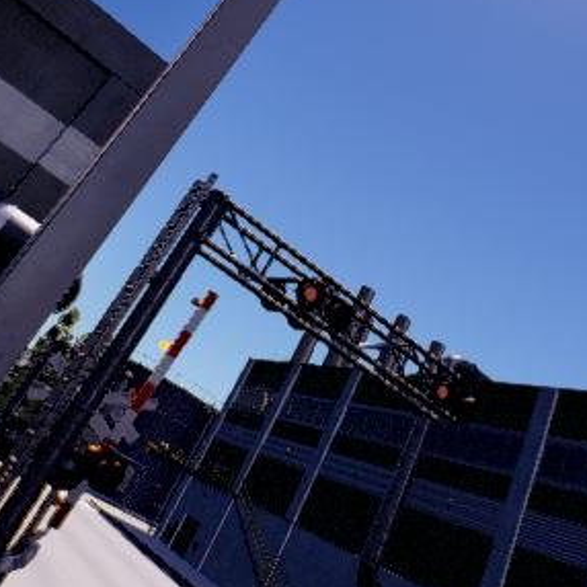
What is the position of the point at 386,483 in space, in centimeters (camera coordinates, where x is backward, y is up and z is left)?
(-3813, -986, -528)

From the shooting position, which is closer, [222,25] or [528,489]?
[222,25]

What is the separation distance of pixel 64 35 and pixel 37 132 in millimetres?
2079

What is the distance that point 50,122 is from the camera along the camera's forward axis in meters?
13.2

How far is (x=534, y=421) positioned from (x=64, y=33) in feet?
88.8

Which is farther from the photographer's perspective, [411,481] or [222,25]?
[411,481]

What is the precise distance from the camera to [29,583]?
22.3 meters

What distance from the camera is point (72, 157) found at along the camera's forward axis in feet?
43.4

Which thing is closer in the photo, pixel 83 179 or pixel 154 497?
pixel 83 179

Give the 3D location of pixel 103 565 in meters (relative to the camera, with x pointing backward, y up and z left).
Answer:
(-32.56, -11.38, 8.10)

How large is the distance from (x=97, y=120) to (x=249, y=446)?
41.3 m

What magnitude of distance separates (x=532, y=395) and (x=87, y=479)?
24.7m

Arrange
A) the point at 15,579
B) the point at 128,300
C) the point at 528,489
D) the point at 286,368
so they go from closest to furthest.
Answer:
the point at 128,300 → the point at 15,579 → the point at 528,489 → the point at 286,368

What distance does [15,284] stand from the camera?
212cm

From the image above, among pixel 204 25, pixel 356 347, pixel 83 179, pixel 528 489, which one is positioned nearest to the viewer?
pixel 83 179

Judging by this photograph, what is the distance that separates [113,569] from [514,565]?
1749 centimetres

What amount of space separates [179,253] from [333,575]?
29.3 meters

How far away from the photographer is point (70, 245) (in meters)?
2.20

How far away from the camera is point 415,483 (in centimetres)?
3636

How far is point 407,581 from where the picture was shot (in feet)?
110

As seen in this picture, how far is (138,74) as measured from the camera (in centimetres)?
1380

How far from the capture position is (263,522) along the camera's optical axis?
45494 millimetres

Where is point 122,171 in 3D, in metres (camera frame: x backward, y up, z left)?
(-2.28, 0.44, 0.58)
